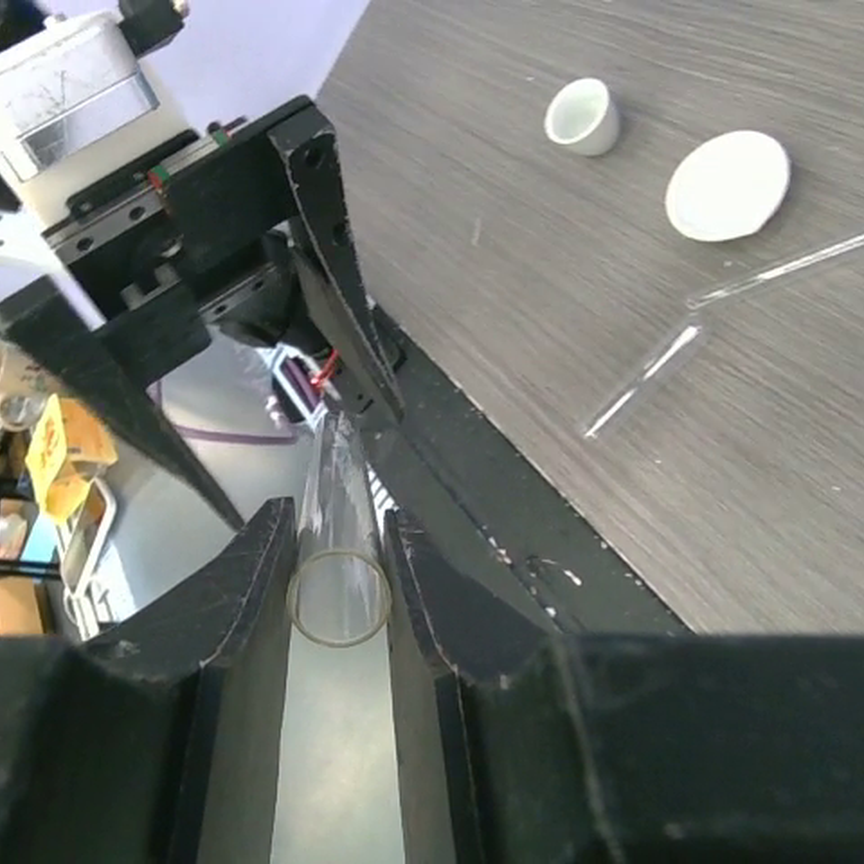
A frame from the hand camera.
Q1. From this photo, how wide is the small white cup @ (582, 114)? Tell me briefly.
A1. Close to 1.9 inches.

Q2. Which of the two, the small white cup @ (582, 114) or the flat round dish @ (728, 184), is further from the camera? Answer in a sentence.
A2. The small white cup is the more distant one.

Q3. distance from the small white cup @ (582, 114) to the flat round dish @ (728, 184)? Answer in a sentence.
A3. That's roughly 4.7 inches.

